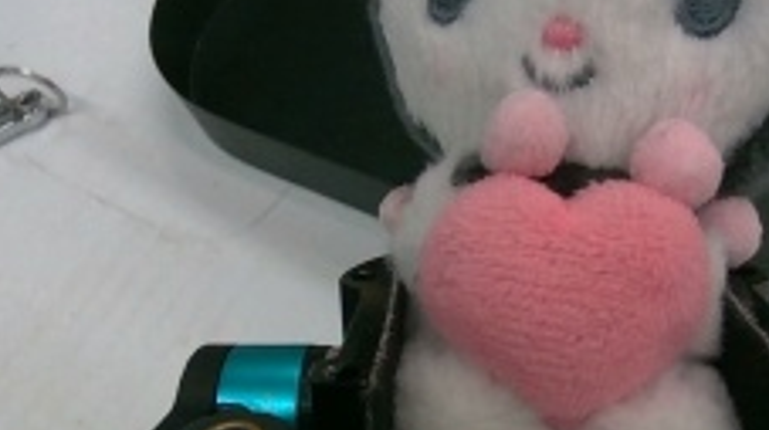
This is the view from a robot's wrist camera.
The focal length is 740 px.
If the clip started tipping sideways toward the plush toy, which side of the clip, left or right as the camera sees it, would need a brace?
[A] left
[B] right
B
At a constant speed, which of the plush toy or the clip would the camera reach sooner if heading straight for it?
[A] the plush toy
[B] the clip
A
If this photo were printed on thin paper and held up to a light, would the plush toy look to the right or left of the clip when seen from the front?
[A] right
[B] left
A
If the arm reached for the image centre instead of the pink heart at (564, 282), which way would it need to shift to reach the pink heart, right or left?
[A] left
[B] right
B
